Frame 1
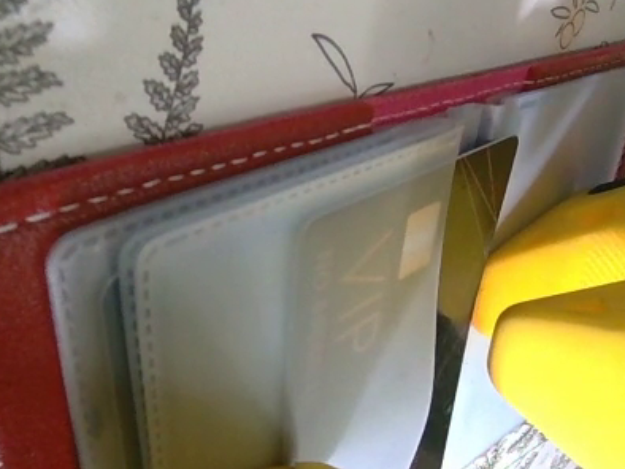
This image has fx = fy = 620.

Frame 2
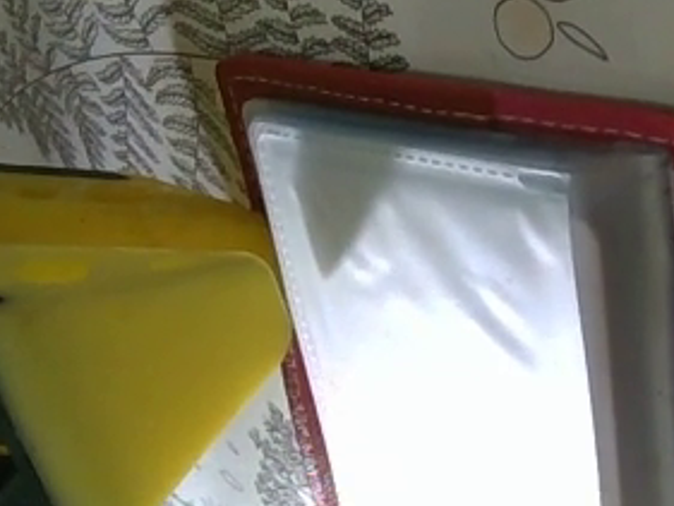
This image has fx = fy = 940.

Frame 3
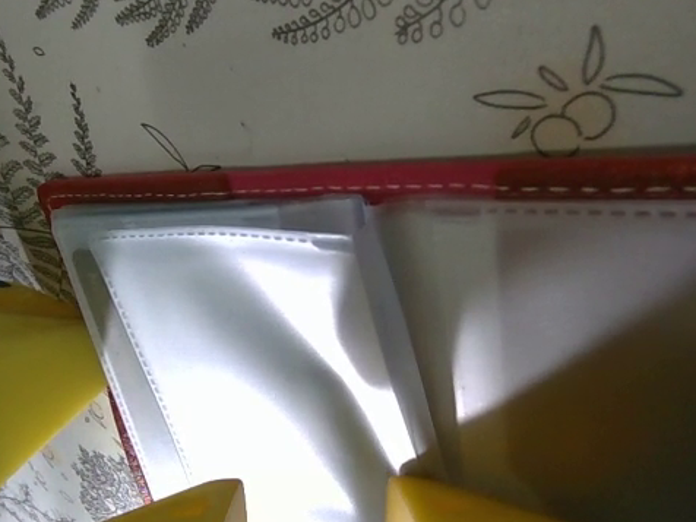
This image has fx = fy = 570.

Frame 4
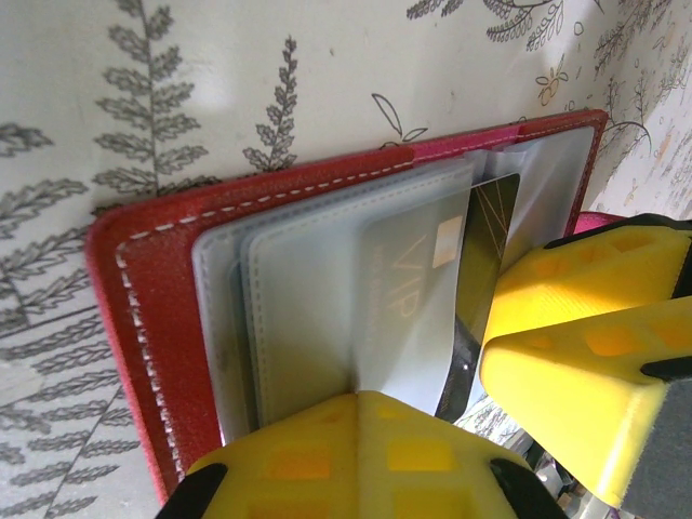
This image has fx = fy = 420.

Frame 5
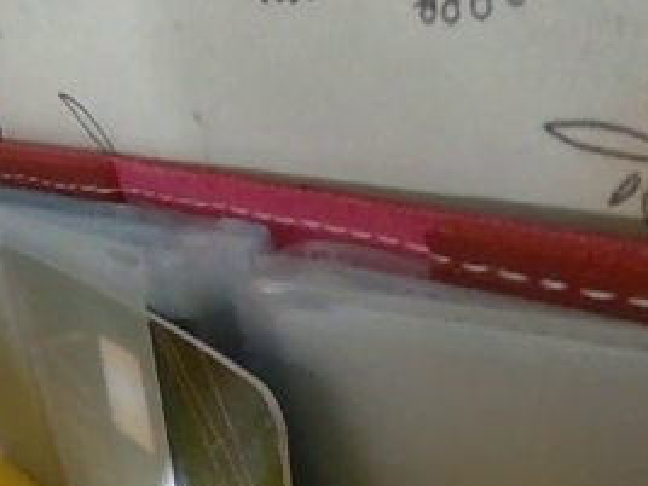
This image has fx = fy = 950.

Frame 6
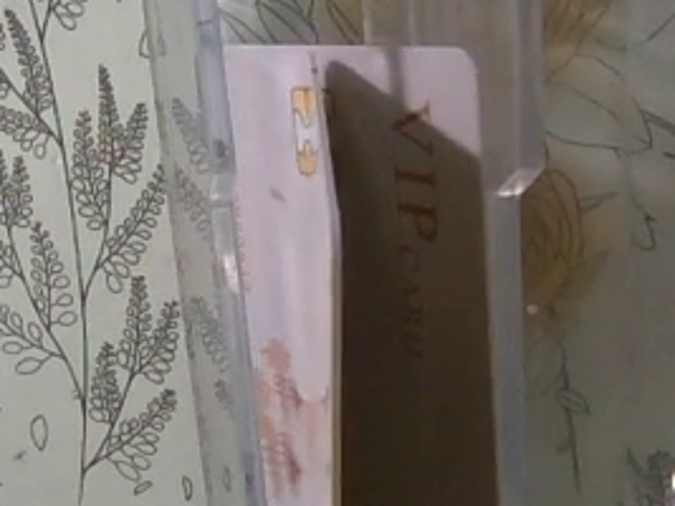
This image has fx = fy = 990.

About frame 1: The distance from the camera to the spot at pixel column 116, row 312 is 6.2 cm.
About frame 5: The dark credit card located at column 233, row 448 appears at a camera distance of 8.5 cm.
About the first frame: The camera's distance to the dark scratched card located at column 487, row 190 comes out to 11.1 cm.
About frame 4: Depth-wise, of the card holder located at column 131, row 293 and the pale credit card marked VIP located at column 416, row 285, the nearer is the card holder.
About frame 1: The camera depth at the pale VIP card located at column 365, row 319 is 9.4 cm.
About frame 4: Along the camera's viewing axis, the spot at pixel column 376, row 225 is 7.7 cm out.
